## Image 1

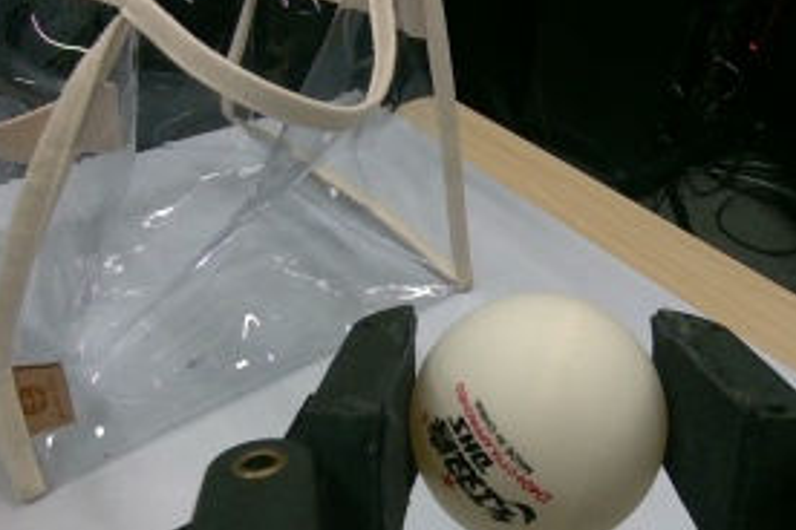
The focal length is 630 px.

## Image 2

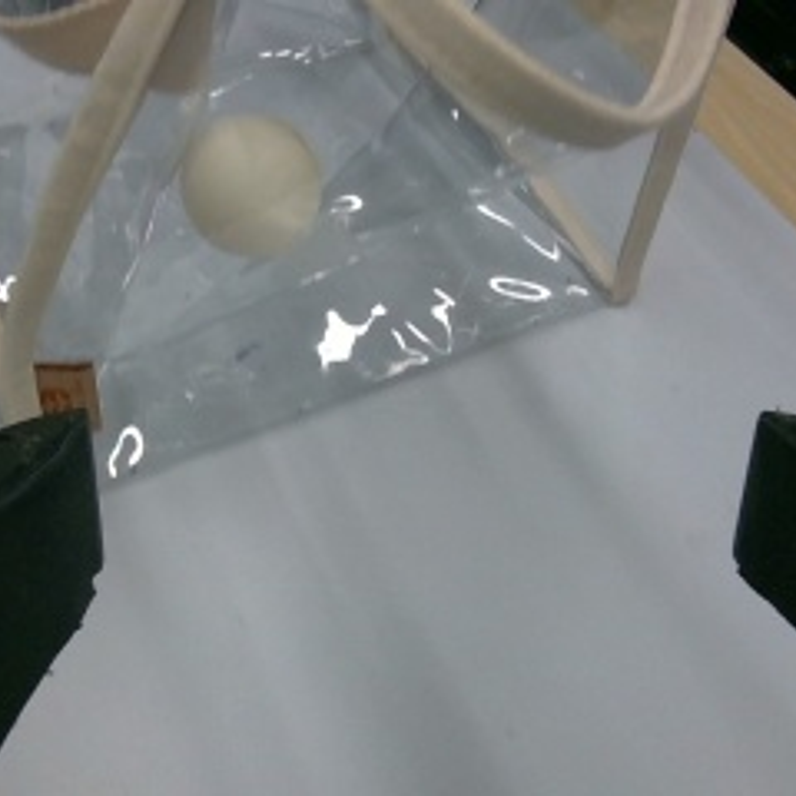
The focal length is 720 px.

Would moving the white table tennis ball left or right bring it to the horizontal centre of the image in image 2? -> Right
